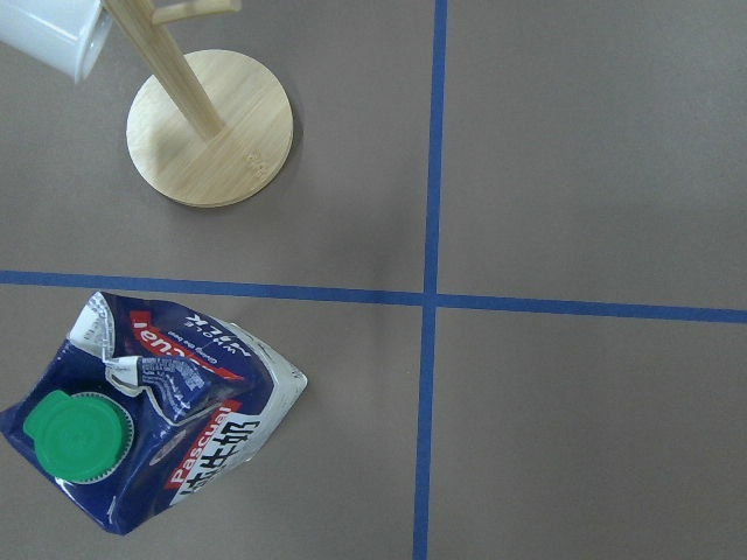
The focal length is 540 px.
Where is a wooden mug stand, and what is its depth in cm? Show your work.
Pixel: (211, 117)
Endpoints: (131, 108), (279, 82)
Span in the image = √((279 − 131)² + (108 − 82)²) = 150 px
Physical span ≈ 11.7 cm
Distance = focal length × physical span ÷ span in the image = 540 × 11.7 ÷ 150 = 42.1 cm
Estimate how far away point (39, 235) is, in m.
0.416
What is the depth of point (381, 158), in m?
0.424
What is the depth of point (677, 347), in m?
0.398
